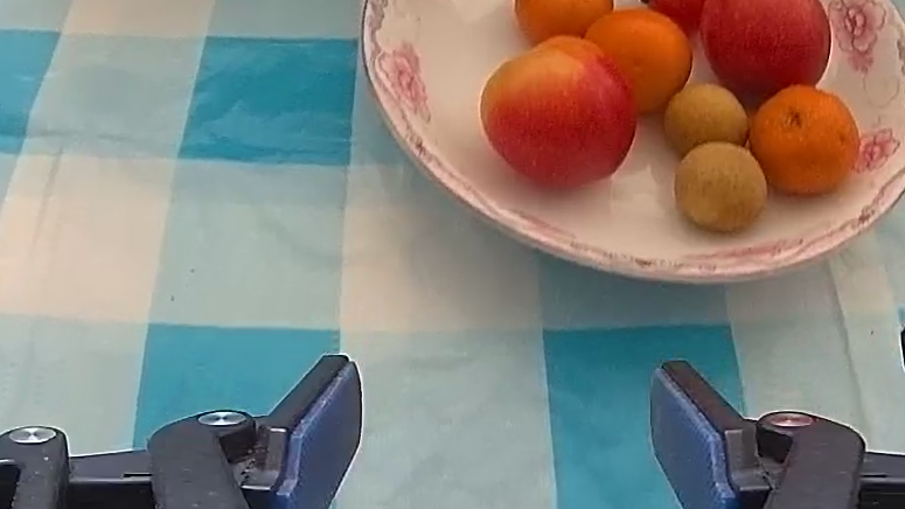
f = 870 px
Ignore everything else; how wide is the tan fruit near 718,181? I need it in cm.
2.7 centimetres

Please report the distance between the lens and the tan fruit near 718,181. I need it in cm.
24.6 centimetres

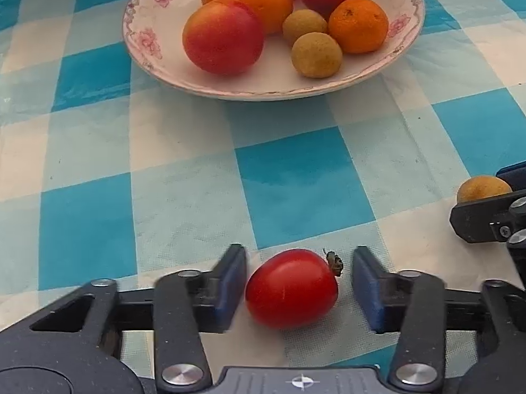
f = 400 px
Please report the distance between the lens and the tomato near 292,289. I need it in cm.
13.6 centimetres

